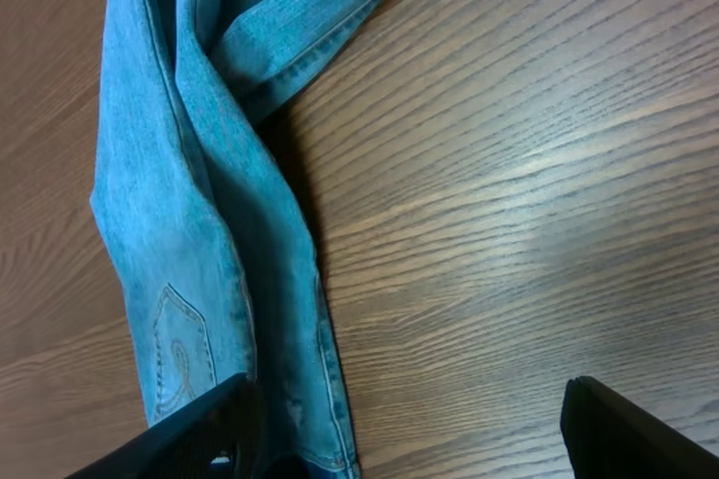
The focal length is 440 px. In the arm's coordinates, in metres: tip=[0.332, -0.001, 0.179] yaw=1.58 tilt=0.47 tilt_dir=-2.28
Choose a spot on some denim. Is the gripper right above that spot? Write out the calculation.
Denim: pixel (208, 60)
Where the gripper would land: (521, 260)
Offset right in the picture: about -0.170 m
Offset up in the picture: about 0.117 m
Picture right, in the arm's axes = (cos(yaw), sin(yaw)) = (cos(1.58), sin(1.58)) = (-0.009, 1.000)
Picture up, in the arm's axes = (-sin(yaw), cos(yaw)) = (-1.000, -0.009)
Move = offset right * picture right + offset up * picture up = -0.170 * (-0.009, 1.000) + 0.117 * (-1.000, -0.009) = (-0.115, -0.171) m
New position = tip + move = (0.332, -0.001) + (-0.115, -0.171) = (0.217, -0.172) m
Length of the move = sqrt((-0.115)^2 + (-0.171)^2) = 0.206 m
Lined up (within 0.02 m)? 0.206 >= 0.02, so no
